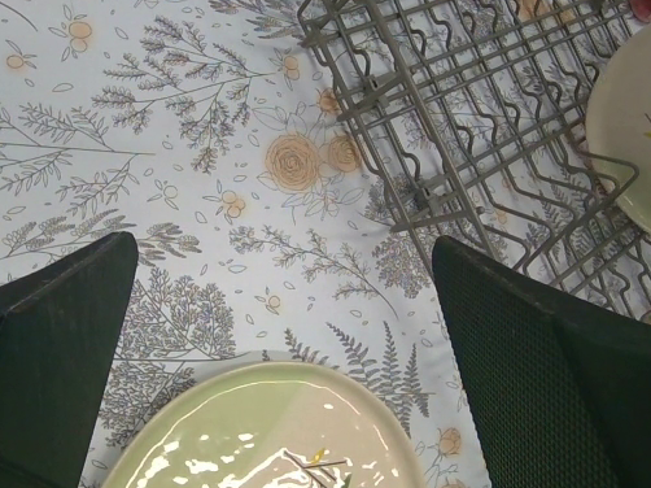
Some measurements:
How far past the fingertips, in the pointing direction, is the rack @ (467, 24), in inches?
approximately 11.6 in
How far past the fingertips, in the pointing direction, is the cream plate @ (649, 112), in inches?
approximately 8.5 in
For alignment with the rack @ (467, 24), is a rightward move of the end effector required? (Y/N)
Y
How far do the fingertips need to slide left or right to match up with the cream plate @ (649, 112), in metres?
0.284 m to the right
